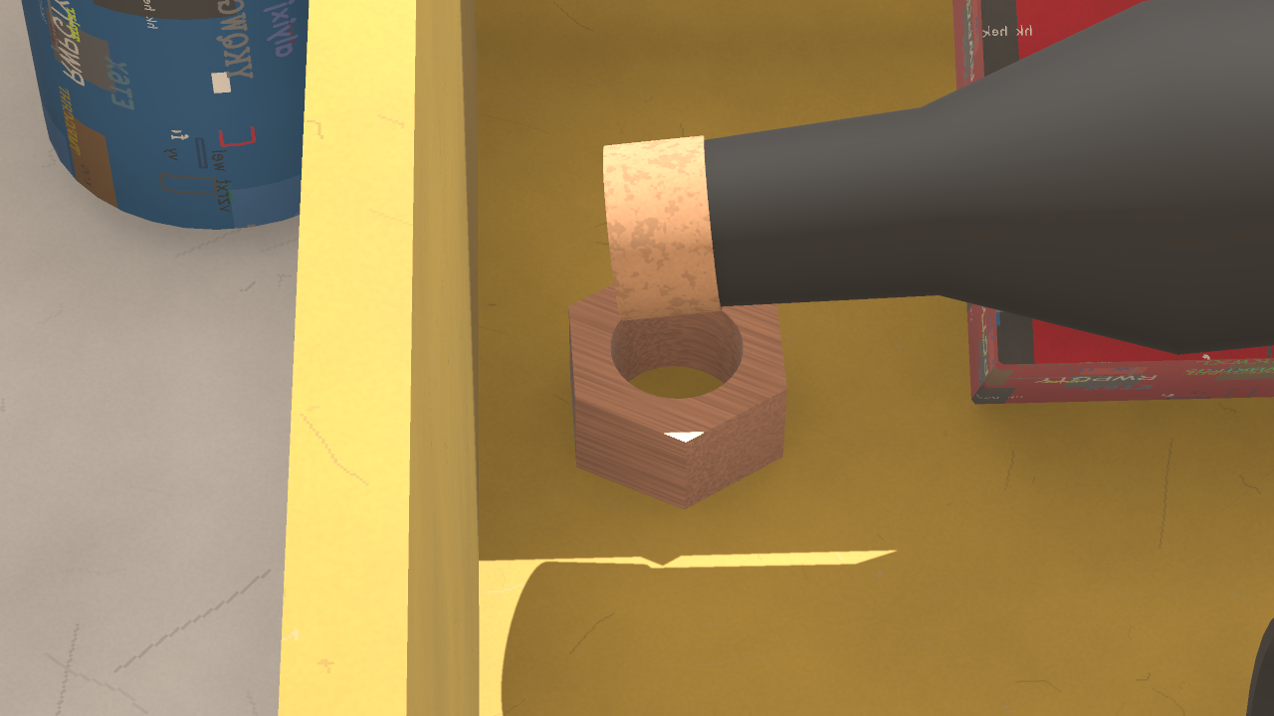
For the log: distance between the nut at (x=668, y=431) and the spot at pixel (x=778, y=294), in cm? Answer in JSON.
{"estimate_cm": 4.7}
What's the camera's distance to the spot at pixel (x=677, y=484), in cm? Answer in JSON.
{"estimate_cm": 59.6}
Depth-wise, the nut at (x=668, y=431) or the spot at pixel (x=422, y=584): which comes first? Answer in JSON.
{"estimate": "spot at pixel (x=422, y=584)"}
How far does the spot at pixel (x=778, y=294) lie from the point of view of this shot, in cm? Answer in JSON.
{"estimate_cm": 55.0}
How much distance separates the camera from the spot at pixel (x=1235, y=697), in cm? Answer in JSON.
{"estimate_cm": 57.5}
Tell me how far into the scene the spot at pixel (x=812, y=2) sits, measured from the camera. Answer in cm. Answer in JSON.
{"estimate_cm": 67.0}
